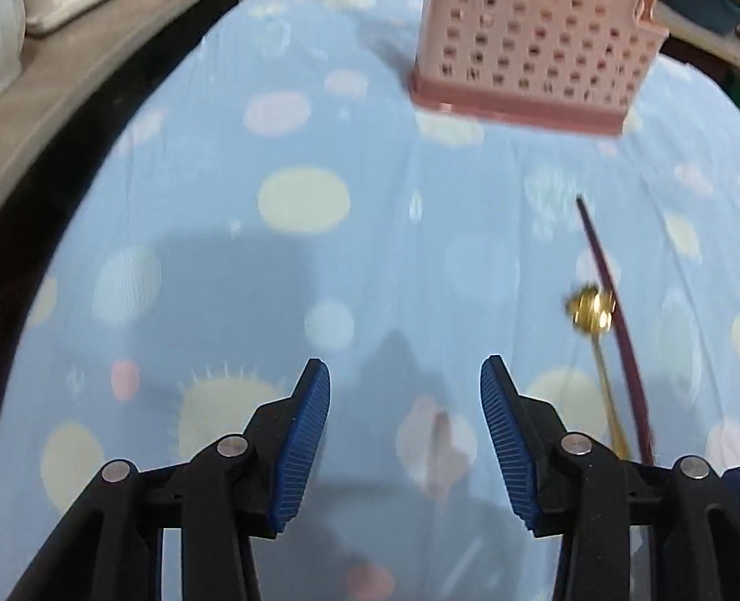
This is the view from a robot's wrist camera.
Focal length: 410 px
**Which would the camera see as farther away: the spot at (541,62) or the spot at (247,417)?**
The spot at (541,62) is the farther one.

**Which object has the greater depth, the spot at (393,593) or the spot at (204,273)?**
The spot at (204,273) is deeper.

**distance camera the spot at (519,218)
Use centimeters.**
Depth: 22.7 centimeters.

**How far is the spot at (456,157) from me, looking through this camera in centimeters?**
24.9 centimeters.

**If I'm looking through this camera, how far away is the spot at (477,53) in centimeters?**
That's 23.4 centimeters.

